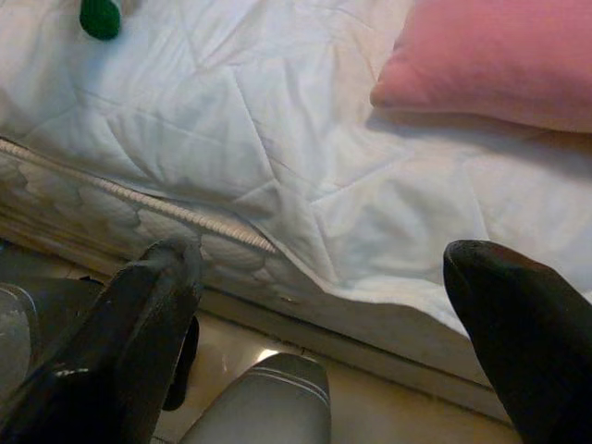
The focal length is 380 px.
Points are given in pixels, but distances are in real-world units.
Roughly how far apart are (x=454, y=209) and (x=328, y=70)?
0.146 metres

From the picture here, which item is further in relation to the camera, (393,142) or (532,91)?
(393,142)

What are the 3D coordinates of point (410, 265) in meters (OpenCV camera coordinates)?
(0.086, 0.036, 0.284)

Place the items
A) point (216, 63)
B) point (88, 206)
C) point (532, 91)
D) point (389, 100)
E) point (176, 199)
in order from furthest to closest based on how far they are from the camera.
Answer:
1. point (88, 206)
2. point (176, 199)
3. point (216, 63)
4. point (389, 100)
5. point (532, 91)

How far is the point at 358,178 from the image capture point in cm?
28.1

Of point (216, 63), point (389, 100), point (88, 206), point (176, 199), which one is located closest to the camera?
point (389, 100)

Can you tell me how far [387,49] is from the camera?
0.304 metres

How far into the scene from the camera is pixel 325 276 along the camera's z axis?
0.301 meters

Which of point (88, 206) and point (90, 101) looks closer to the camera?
point (90, 101)

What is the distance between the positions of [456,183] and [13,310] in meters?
0.345

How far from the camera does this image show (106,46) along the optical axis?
0.323m

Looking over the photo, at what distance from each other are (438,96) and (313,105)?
93 millimetres

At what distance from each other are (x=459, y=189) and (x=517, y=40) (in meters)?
0.099

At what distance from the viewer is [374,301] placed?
29.0 cm

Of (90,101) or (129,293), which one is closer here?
(129,293)

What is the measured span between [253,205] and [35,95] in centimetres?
21.3

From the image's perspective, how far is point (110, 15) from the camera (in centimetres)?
30.9

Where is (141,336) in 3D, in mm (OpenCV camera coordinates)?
(-26, 20, 63)

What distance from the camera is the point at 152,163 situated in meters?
0.322

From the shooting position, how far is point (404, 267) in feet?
0.937

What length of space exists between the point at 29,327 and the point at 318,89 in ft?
0.960

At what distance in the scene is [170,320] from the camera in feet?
0.248

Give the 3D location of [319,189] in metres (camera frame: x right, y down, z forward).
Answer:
(0.018, -0.022, 0.286)
